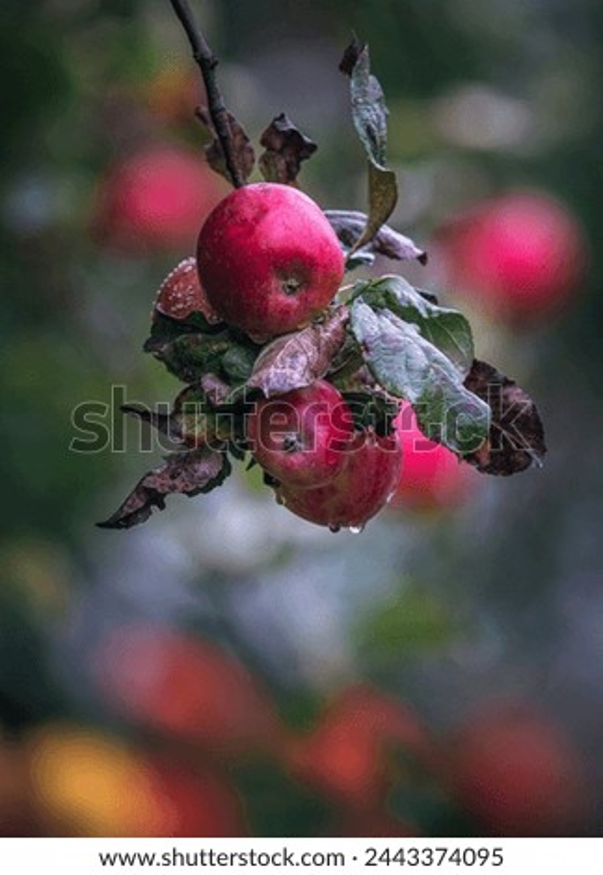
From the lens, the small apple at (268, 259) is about 97.6 centimeters away.
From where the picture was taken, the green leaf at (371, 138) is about 99.2 centimeters away.
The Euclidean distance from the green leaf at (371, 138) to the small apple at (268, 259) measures 7.0 centimeters.
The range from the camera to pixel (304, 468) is 97.5 centimeters.
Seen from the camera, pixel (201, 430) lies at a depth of 97.1 centimeters.
